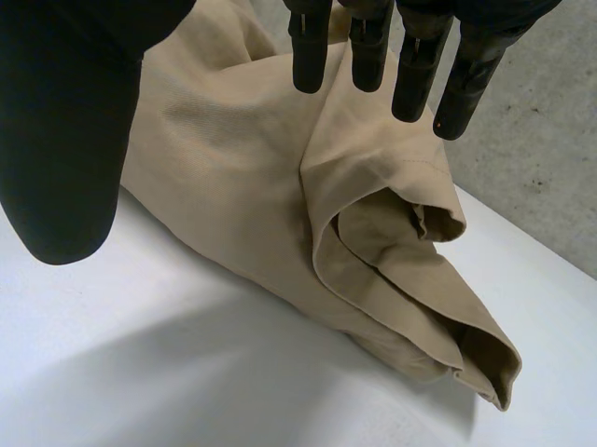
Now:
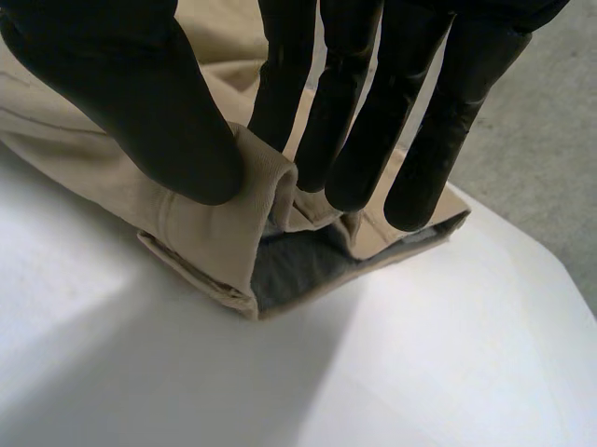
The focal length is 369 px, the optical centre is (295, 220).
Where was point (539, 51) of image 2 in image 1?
out of view
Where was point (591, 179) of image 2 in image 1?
out of view
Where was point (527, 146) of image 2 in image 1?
out of view
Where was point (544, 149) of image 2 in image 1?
out of view
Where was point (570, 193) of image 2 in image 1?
out of view
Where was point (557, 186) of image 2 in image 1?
out of view
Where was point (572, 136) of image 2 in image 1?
out of view
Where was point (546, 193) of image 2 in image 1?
out of view
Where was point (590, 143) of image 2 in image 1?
out of view
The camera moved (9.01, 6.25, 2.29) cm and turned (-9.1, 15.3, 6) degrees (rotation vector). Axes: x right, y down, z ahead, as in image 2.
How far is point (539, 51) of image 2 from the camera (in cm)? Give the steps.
Match in image 1: out of view, so can't triangulate
Estimated depth ~ 53.8 cm
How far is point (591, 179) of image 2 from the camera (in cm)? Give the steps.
Match in image 1: out of view, so can't triangulate
Estimated depth ~ 56.7 cm
